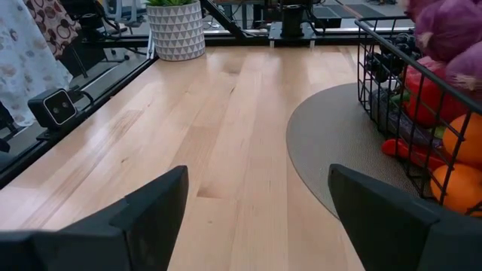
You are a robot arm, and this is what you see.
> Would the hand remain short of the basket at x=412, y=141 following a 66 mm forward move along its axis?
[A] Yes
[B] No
[A]
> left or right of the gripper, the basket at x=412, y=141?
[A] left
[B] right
[B]
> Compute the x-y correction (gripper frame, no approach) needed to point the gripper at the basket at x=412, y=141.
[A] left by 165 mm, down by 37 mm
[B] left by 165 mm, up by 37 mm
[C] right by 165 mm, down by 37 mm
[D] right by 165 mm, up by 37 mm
[C]
